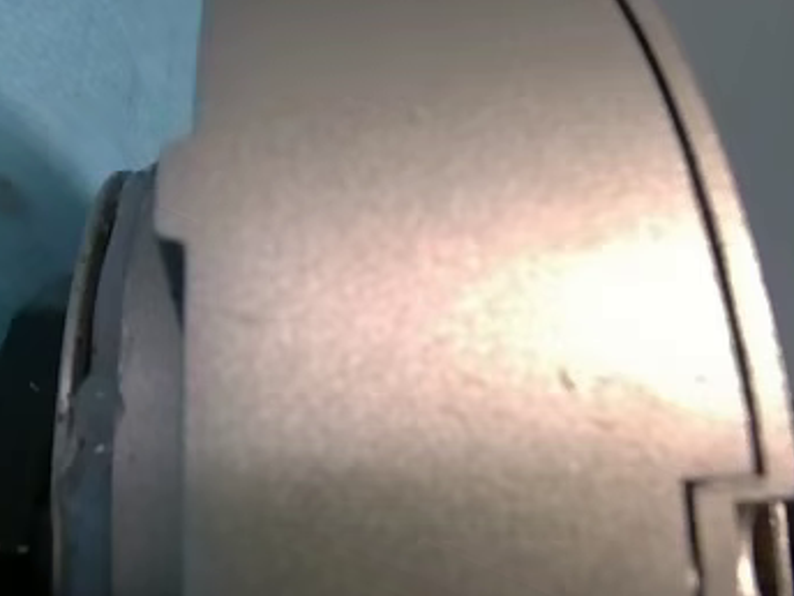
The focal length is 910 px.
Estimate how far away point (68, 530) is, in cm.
6.3
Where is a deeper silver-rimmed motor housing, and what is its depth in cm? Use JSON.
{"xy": [455, 416], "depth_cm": 5.7}
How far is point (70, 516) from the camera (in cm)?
6.3
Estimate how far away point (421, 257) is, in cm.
6.1
